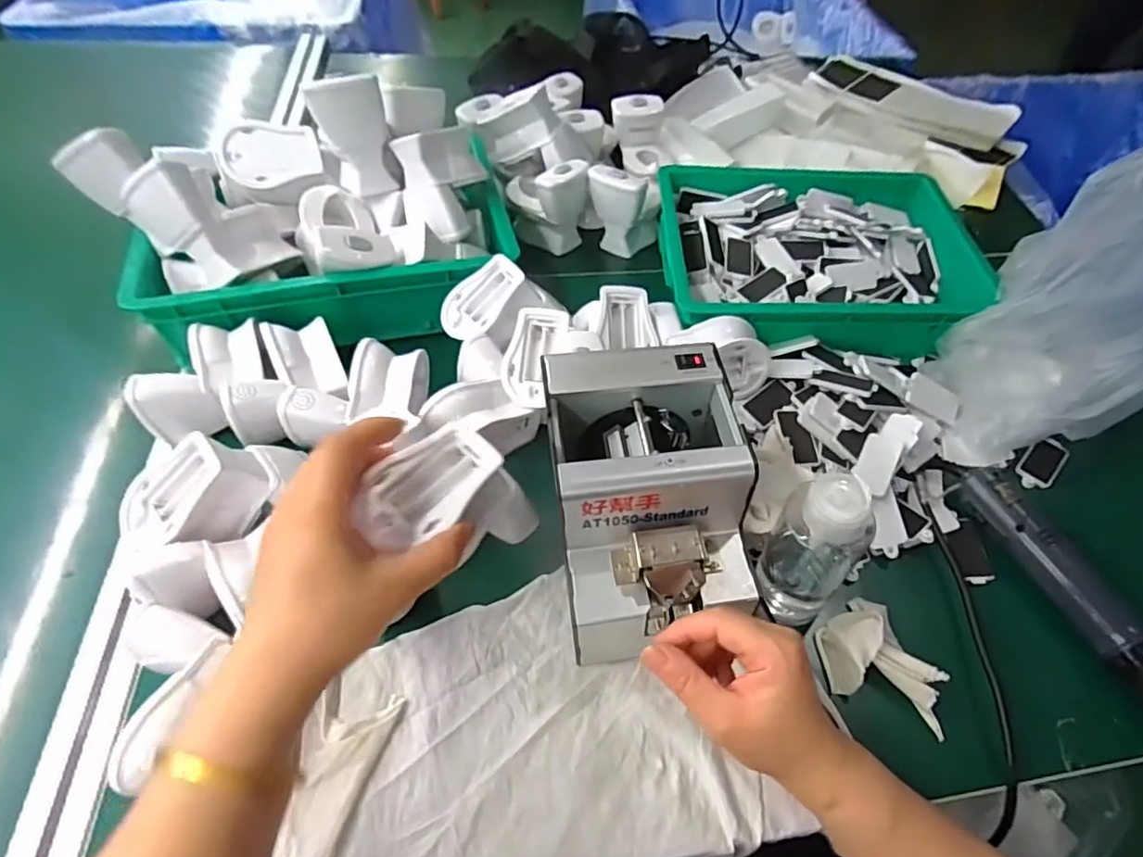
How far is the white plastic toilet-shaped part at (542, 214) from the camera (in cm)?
69.3
